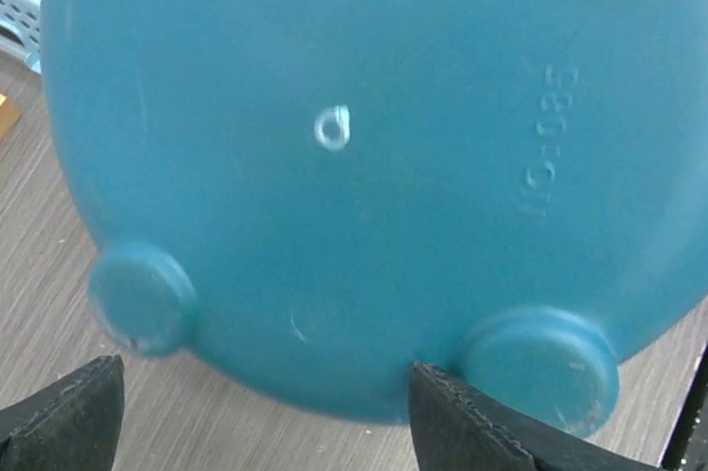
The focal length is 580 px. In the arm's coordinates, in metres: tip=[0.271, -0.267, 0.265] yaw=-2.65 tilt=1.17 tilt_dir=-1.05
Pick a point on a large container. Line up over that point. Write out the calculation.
Large container: at (449, 172)
Where the gripper would land: (269, 379)
Offset right in the image ≈ 0.047 m
Offset up in the image ≈ 0.044 m
Image right, in the arm's axes = (cos(yaw), sin(yaw)) = (cos(-2.65), sin(-2.65)) = (-0.882, -0.472)
Image up, in the arm's axes = (-sin(yaw), cos(yaw)) = (0.472, -0.882)
Move = offset right * image right + offset up * image up = 0.047 * (-0.882, -0.472) + 0.044 * (0.472, -0.882) = (-0.021, -0.061) m
Target = tip + move = (0.271, -0.267) + (-0.021, -0.061) = (0.250, -0.328) m
Length of the move = sqrt((-0.021)^2 + (-0.061)^2) = 0.065 m
Lined up before moving (within 0.02 m)? 0.065 >= 0.02, so no
